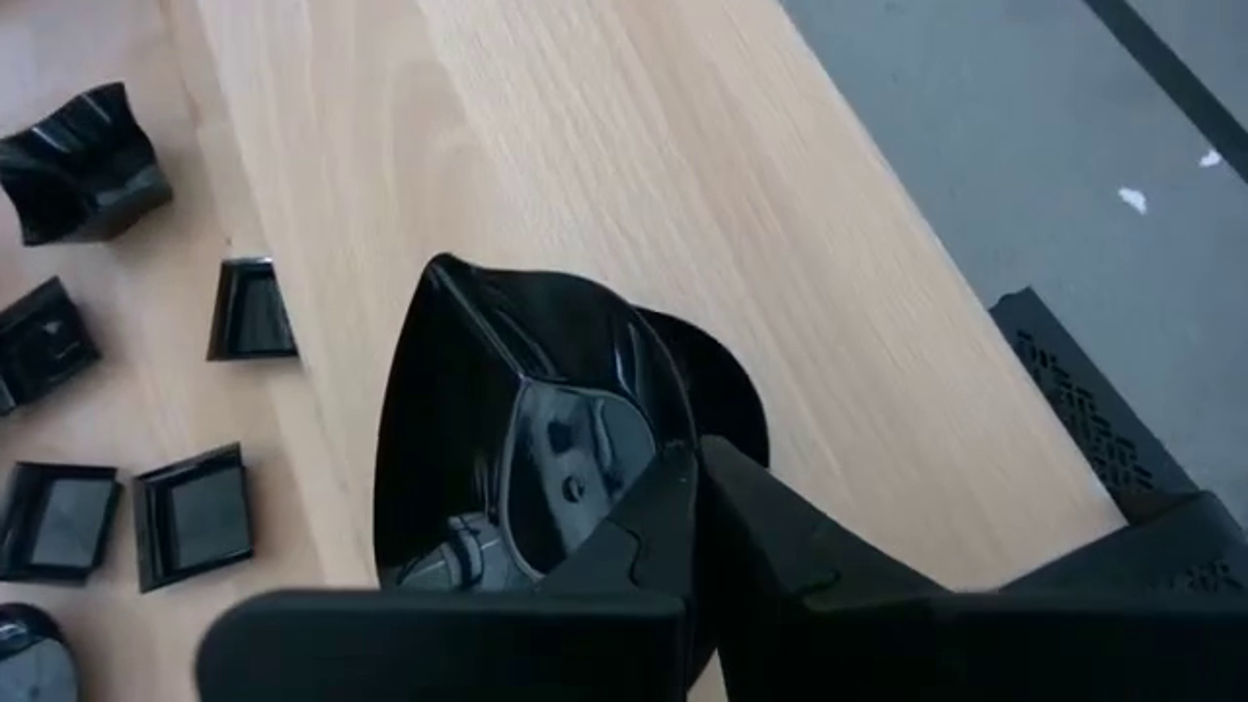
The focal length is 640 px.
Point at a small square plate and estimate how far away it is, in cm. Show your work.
Position in the image: (192, 507)
Endpoints: (137, 535), (246, 498)
Span in the image = sqrt((246 - 137)^2 + (535 - 498)^2) = 115 px
Actual span: about 6.3 cm
Depth = focal length * actual span / span in the image = 640 * 6.3 / 115 = 35.1 cm
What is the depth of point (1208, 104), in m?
1.075
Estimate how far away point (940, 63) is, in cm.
117.8
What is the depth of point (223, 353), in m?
0.374
